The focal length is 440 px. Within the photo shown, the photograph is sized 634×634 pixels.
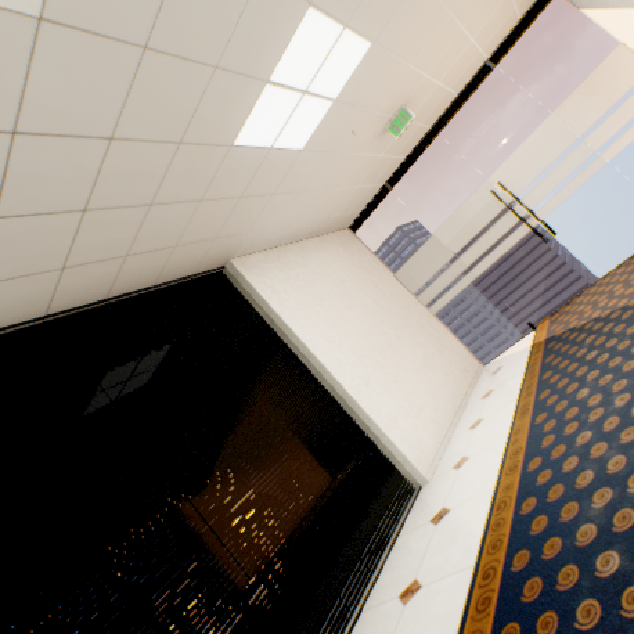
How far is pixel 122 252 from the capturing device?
125 inches

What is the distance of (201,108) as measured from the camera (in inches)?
103

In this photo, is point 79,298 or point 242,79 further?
point 79,298

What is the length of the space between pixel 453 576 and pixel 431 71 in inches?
181

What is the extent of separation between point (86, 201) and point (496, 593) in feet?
9.87

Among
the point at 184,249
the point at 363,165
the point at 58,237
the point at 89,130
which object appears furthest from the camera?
the point at 363,165

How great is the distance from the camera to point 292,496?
137 inches

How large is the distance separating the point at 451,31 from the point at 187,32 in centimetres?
320

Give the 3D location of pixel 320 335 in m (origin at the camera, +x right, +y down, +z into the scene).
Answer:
(0.02, 0.20, 4.80)

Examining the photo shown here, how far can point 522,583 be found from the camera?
2.11 meters

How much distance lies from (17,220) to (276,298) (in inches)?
109

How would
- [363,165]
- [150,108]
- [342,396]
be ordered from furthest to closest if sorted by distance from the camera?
[363,165] > [342,396] > [150,108]

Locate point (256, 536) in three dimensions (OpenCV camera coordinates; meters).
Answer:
(-0.43, 1.53, 3.08)

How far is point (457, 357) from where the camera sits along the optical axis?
21.3 ft

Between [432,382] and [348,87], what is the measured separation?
3.51 meters

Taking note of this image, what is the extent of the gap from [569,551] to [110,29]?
306cm

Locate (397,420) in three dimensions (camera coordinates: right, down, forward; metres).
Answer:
(0.83, 1.06, 4.64)

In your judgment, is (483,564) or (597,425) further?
(597,425)

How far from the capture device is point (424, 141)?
287 inches

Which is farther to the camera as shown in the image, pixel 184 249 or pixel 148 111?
pixel 184 249

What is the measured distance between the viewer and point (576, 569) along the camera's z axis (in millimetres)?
1940

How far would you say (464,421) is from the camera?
5112mm

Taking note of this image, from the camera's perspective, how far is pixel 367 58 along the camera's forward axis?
11.7 ft
